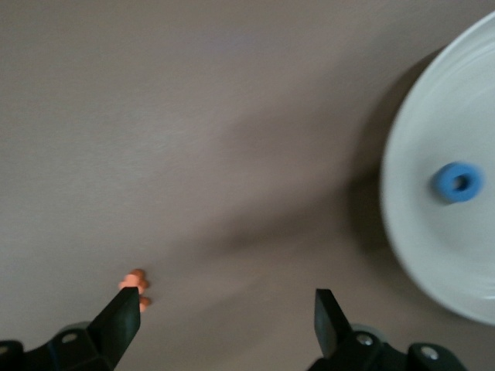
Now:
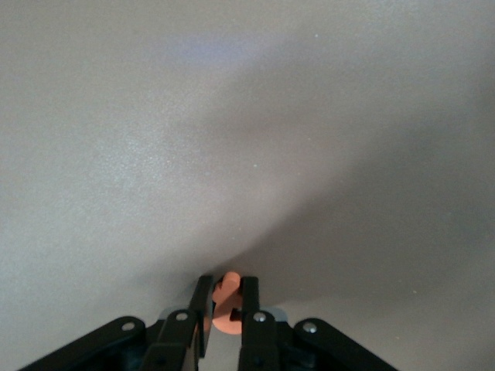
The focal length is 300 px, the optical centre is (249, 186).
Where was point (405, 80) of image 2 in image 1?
[262, 156]
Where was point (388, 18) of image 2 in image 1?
[252, 114]
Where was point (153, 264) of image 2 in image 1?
[87, 261]
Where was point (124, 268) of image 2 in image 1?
[67, 261]
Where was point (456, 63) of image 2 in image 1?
[297, 149]
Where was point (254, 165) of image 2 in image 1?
[158, 202]
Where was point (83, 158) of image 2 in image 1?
[43, 184]
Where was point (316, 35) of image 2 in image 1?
[203, 120]
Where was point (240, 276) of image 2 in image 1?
[146, 275]
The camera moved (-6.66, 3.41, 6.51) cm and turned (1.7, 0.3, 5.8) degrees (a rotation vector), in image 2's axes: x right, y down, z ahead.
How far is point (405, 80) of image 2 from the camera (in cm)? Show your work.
Match in image 1: (262, 156)
Lens distortion: small
Without the rotation = (262, 156) rotated by (-1.7, -0.3, -5.8) degrees = (258, 164)
Disparity in x = 258 - 405 = -147 px
Pixels from centre = 258 - 249 = 9 px
Depth = (focal length · move right - pixels from centre · move ahead) / disparity = (300 · (-6.66) - 9 · 6.51) / (-147) = (-1998 - 58.59) / (-147) = -2056.59 / (-147) = 14.0 cm
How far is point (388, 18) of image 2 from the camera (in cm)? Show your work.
Match in image 1: (252, 114)
Lens distortion: small
Without the rotation = (252, 114) rotated by (-1.7, -0.3, -5.8) degrees = (244, 123)
Disparity in x = 244 - 388 = -144 px
Pixels from centre = 244 - 249 = -5 px
Depth = (focal length · move right - pixels from centre · move ahead) / disparity = (300 · (-6.66) - (-5) · 6.51) / (-144) = (-1998 - (-32.55)) / (-144) = -1965.45 / (-144) = 13.6 cm
